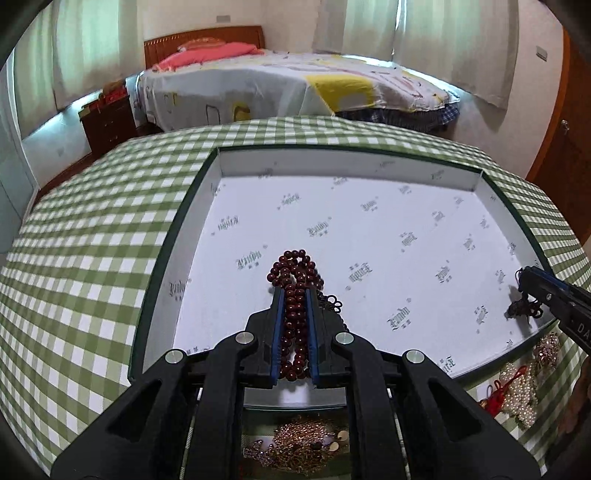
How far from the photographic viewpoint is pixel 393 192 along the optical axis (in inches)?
8.55

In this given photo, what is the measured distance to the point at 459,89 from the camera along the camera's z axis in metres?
1.00

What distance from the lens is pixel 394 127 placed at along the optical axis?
0.43 metres

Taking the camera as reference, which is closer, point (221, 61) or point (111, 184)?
point (111, 184)

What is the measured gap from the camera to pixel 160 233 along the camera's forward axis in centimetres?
17.3

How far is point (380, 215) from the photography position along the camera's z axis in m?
0.19

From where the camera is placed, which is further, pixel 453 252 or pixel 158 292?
pixel 453 252

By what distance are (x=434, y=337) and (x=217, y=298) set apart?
0.14 metres

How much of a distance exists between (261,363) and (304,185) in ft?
0.58

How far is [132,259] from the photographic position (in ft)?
0.50

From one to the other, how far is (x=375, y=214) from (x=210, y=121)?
27.77 inches

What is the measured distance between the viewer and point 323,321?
0.284 ft

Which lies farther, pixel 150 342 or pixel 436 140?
pixel 436 140

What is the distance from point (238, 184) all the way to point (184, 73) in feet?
3.01

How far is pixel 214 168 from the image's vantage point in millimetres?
204

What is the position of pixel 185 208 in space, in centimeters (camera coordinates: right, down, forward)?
(-7.9, -2.2, 14.8)

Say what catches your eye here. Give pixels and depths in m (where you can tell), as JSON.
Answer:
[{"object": "shallow white-lined box", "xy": [355, 166], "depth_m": 0.223}, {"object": "nightstand", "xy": [107, 122]}, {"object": "bed", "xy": [288, 85], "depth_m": 0.391}]

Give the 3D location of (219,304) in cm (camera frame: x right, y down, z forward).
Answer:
(-4.8, 4.1, 13.3)
